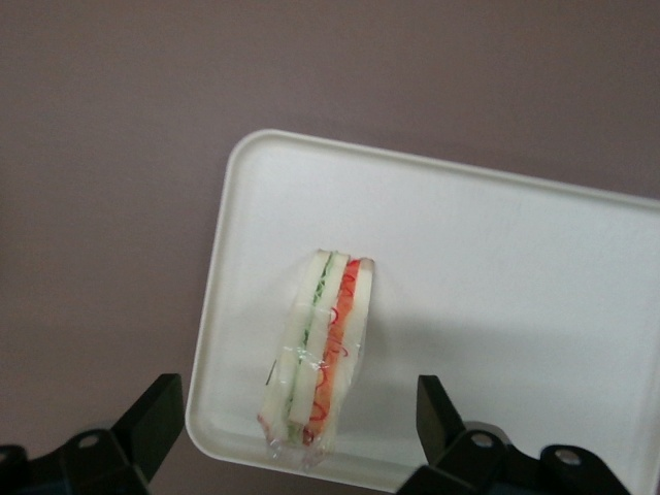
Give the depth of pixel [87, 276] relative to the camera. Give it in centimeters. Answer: 32.6 centimeters.
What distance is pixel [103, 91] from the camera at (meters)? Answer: 0.320 meters.
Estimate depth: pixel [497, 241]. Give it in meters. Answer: 0.317 meters.
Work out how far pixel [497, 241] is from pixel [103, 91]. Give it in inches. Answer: 13.3 inches.
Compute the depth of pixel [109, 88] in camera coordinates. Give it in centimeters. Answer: 31.9 centimeters.
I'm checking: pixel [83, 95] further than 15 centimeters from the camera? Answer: Yes.
